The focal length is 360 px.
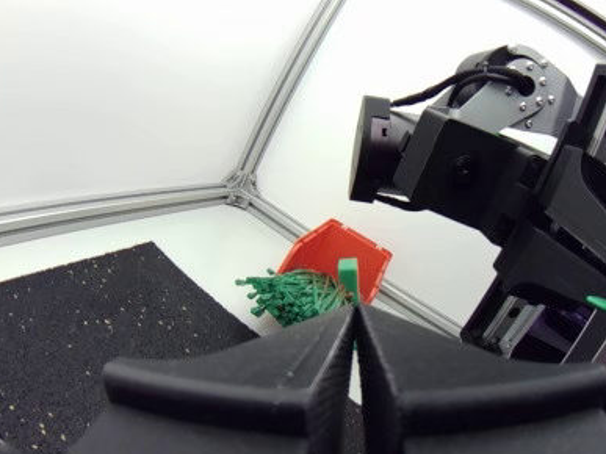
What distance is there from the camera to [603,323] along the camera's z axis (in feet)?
0.807

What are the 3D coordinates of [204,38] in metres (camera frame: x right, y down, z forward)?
(-0.188, -0.334, 0.560)

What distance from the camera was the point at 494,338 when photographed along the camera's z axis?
0.528 feet

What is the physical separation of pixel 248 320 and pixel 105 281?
214mm

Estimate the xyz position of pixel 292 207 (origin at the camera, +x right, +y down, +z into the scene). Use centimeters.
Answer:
(-2.7, -4.8, 87.1)

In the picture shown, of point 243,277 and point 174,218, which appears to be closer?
point 243,277

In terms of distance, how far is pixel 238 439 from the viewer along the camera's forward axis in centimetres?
3.9

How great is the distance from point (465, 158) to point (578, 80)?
700mm

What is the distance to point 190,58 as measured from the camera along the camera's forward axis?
565 mm

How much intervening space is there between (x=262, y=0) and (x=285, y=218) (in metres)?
0.498

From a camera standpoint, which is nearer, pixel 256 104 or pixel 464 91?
pixel 464 91

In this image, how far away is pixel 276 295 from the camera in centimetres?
44.7

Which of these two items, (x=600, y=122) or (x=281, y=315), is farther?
(x=281, y=315)

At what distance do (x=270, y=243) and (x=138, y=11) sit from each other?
53.7 cm

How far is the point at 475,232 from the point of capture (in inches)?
27.36

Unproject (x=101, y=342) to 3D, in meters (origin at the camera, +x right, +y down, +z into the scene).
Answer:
(-0.230, 0.127, 0.338)

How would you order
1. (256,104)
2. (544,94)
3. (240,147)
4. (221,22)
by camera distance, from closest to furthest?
(544,94), (221,22), (256,104), (240,147)

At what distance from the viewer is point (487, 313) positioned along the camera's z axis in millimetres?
164

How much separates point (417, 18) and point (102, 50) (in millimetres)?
643

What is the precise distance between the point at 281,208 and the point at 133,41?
0.540 metres

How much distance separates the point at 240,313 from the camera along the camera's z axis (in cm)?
51.7

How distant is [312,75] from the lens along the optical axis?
2.616 ft

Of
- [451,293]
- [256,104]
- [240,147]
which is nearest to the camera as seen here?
[451,293]
